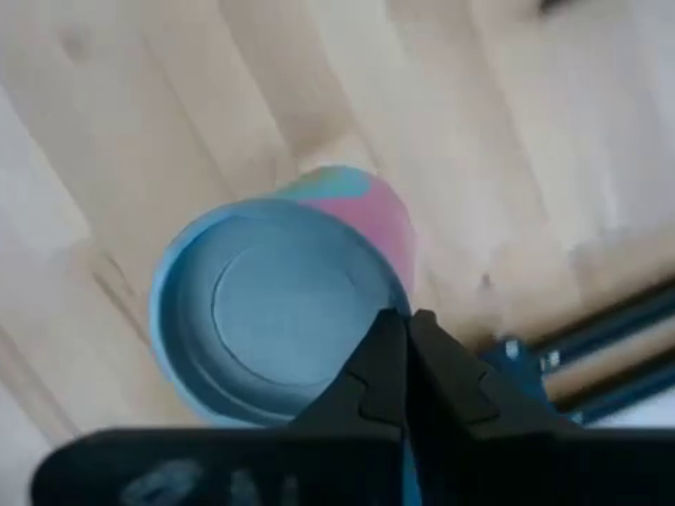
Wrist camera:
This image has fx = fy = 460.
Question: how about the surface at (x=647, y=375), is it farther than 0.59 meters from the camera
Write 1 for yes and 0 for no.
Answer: 0

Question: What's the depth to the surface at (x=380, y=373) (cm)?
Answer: Roughly 6.9 centimeters from the viewpoint.

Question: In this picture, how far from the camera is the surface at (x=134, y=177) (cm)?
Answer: Estimated at 30.5 centimeters.

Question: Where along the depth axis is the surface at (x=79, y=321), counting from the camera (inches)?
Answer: Roughly 12.9 inches.

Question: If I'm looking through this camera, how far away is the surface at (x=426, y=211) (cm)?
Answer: It's roughly 30.6 centimeters from the lens.

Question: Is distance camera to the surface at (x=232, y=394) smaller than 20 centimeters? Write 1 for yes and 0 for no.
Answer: 1

